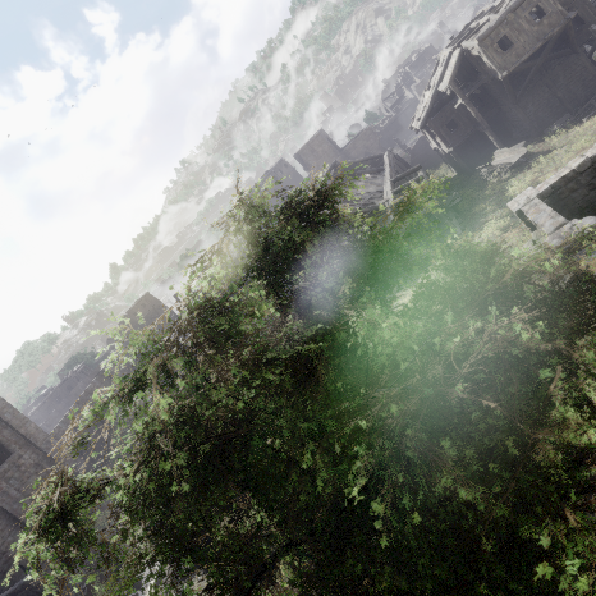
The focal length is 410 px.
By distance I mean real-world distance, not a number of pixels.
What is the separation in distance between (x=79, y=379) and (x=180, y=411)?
68.4 metres

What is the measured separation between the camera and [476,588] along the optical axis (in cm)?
358

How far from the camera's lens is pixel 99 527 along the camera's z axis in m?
27.0

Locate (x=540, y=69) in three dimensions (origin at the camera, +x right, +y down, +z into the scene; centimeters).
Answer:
(1717, -1639, 2895)

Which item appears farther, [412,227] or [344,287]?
[412,227]

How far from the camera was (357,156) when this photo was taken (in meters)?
59.9

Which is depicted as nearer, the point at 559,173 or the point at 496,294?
the point at 496,294

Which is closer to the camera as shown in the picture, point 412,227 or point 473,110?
point 412,227

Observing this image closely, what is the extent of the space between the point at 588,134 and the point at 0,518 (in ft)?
147

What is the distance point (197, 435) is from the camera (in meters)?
3.62

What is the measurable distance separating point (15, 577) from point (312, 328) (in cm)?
3262

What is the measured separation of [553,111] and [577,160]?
52.5 feet

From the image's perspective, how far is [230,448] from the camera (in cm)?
449

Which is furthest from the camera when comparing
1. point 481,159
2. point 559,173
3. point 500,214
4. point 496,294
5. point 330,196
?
point 481,159

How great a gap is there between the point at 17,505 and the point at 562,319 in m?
35.3

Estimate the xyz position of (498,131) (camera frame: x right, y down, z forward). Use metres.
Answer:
(17.14, -14.56, 35.30)

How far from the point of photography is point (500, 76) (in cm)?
2755

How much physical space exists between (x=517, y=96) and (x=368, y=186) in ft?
39.5

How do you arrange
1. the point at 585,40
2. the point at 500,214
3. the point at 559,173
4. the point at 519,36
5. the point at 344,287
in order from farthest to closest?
the point at 585,40 → the point at 519,36 → the point at 500,214 → the point at 559,173 → the point at 344,287

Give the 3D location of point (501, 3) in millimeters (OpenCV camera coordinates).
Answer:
(15009, -21906, 29392)

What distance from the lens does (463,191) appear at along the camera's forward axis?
30.7 metres

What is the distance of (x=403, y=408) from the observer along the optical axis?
12.3ft

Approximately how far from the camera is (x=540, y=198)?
60.0ft
